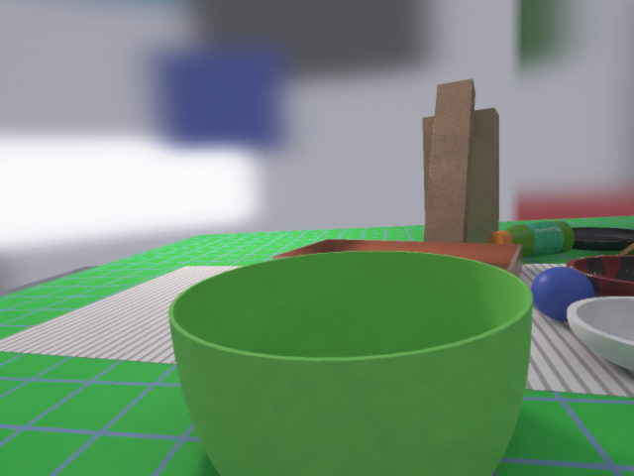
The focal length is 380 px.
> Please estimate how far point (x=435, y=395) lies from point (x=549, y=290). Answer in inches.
8 inches
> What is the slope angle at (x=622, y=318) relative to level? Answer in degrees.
49°
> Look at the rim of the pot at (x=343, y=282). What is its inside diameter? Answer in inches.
6 inches
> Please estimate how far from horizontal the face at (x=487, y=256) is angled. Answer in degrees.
90°
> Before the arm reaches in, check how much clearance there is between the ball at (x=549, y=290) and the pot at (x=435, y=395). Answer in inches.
4 inches
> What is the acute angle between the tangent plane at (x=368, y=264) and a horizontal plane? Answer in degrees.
89°
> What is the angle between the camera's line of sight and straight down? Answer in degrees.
81°
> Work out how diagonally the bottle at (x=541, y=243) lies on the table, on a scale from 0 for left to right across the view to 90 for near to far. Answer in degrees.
9°
